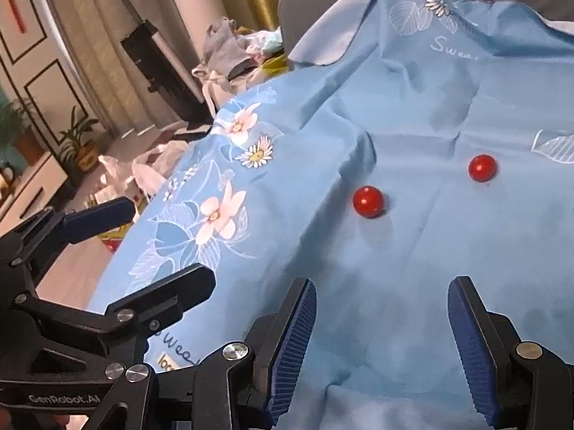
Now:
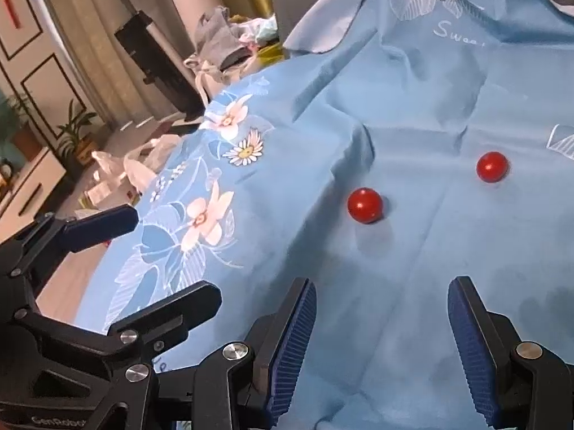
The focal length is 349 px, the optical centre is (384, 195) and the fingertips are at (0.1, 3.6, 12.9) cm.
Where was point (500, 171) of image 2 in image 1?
[489, 172]
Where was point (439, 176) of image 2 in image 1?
[435, 176]
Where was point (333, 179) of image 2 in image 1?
[339, 178]
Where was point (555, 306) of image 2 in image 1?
[537, 286]
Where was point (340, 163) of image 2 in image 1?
[345, 164]
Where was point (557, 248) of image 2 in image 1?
[540, 237]
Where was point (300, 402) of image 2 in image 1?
[311, 372]
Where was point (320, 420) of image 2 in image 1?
[330, 384]
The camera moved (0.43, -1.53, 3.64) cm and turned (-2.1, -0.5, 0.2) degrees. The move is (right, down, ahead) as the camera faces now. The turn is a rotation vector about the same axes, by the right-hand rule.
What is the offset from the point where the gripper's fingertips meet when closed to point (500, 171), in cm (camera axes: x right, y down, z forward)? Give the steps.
Same point in image 1: (489, 172)
Lens distortion: too large to triangulate
Depth ≈ 30.2 cm
Right of the camera ≈ 10.4 cm
Down from the camera ≈ -2.1 cm
Offset = (right, down, depth) − fingertips = (10.4, -2.1, 30.2) − (0.1, 3.6, 12.9) = (10.3, -5.7, 17.3) cm
Is that point where the fingertips would close? no
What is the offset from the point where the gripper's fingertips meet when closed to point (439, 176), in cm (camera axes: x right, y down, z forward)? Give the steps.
Same point in image 1: (435, 176)
Lens distortion: small
Corrected for the turn = (435, 176) rotated by (2.1, 0.5, -0.2) degrees = (438, 163)
Parallax in y = 163 − 176 = -13 px
Pixels from centre = 163 − 195 = -32 px
Depth = (focal length × move down − pixels from centre × move ahead) ÷ parallax = (349 × (-1.53) − (-32) × 3.64) ÷ (-13) = (-533.97 − (-116.48)) ÷ (-13) = -417.49 ÷ (-13) = 32.1 cm
Right of the camera = (x − centre x) × depth ÷ focal length = (439 − 384) × 32.1 ÷ 349 = 5.1 cm
Down from the camera = (y − centre y) × depth ÷ focal length = (176 − 195) × 32.1 ÷ 349 = -1.7 cm
Offset = (right, down, depth) − fingertips = (5.1, -1.7, 32.1) − (0.1, 3.6, 12.9) = (5.0, -5.3, 19.2) cm
Is that point where the fingertips would close? no
